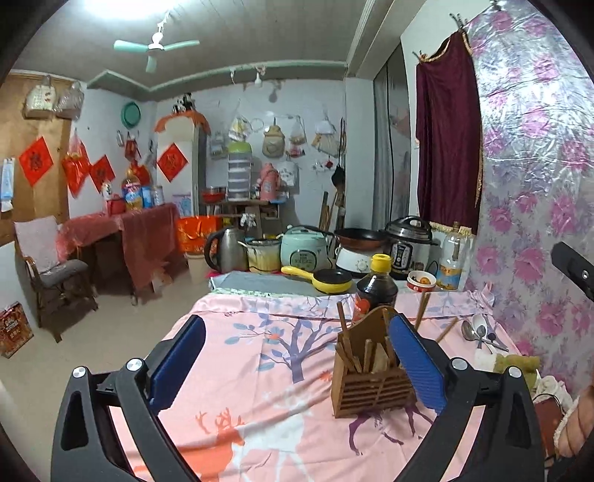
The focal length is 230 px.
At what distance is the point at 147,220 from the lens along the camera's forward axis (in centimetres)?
152.4

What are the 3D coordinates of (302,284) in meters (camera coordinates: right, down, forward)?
(0.014, 0.125, 0.887)

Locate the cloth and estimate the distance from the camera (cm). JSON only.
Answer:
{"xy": [260, 371], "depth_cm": 43.6}

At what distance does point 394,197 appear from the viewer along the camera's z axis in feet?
6.81

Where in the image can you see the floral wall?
(538,223)

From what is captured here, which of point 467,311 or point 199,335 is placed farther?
point 467,311

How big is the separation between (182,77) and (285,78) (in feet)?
3.95

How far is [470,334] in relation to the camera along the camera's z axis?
1.613 feet

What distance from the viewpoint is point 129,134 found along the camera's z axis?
2.00 meters

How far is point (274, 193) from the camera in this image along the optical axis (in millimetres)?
2177

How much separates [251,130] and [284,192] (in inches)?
33.04

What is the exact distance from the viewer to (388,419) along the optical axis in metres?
0.30

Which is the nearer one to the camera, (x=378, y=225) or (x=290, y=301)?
(x=290, y=301)

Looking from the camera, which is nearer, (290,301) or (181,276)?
(290,301)

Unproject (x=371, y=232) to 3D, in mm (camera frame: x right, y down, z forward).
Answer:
(365, -101, 1100)

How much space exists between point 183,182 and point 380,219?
2.17 metres

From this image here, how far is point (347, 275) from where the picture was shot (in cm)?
88.1

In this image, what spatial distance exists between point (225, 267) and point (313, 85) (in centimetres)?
231.4

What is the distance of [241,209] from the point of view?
224.0cm
